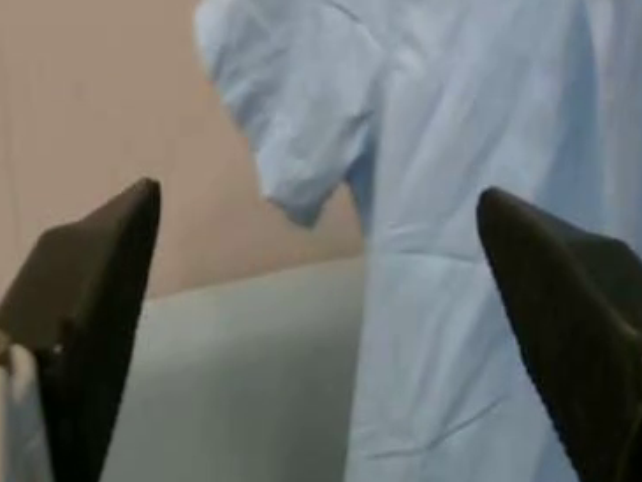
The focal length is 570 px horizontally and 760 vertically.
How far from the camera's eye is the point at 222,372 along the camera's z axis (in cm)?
69.2

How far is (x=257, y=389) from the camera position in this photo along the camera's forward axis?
28.07 inches

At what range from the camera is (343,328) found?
0.75 m

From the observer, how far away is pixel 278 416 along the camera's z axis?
0.73m

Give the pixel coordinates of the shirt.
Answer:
(486, 152)

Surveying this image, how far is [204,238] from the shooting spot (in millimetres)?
727

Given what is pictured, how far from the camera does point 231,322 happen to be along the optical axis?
707mm

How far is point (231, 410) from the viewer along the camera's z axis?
701 mm
